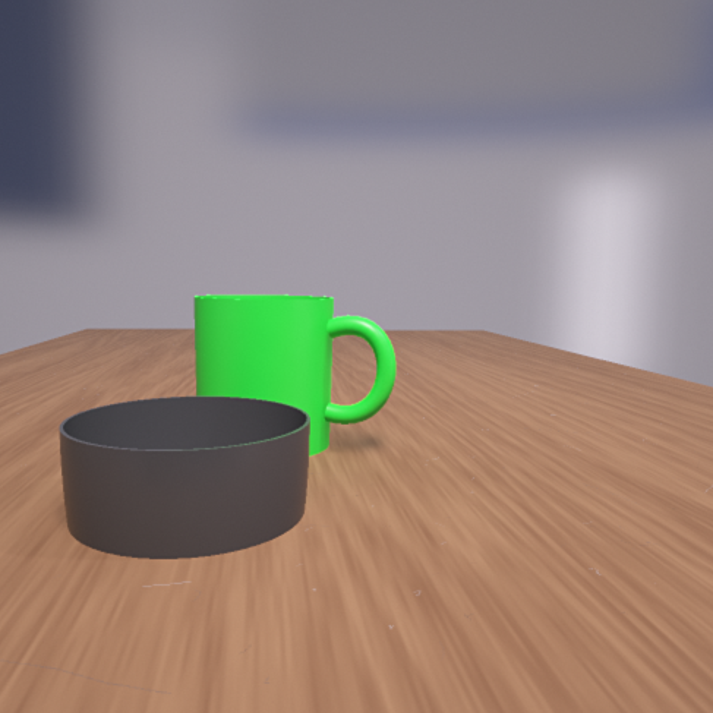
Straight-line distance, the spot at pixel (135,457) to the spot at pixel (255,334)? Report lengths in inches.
Approximately 4.6in

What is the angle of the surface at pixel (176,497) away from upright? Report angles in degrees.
Approximately 2 degrees

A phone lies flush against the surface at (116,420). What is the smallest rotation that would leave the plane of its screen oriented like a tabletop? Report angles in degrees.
Approximately 89 degrees

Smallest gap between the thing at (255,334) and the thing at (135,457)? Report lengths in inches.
Approximately 0.8in

